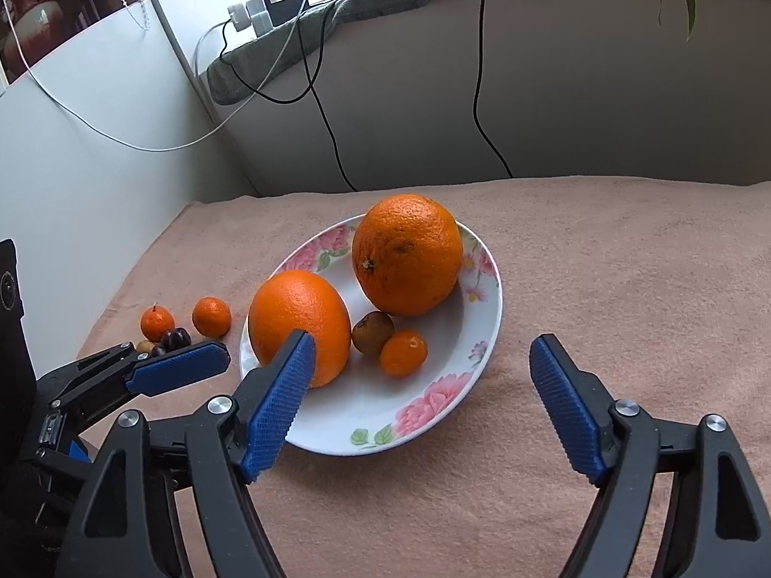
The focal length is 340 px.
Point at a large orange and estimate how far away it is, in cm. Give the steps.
Location: (407, 243)
Endpoints: (407, 194), (407, 316)
Span in pixels = 316 − 194 = 122 px
Real span ≈ 7.0 cm
Depth = focal length × real span ÷ span in pixels = 340 × 7.0 ÷ 122 = 19.5 cm
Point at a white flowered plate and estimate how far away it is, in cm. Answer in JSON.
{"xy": [366, 411], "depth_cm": 17.4}
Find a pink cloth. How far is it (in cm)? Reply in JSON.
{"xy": [698, 298], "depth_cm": 16.4}
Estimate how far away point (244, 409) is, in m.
0.072
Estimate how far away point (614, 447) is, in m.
0.062
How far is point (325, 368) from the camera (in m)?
0.176
